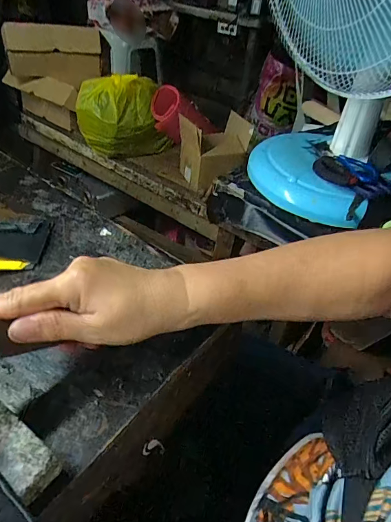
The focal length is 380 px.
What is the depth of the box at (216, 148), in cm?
101.1
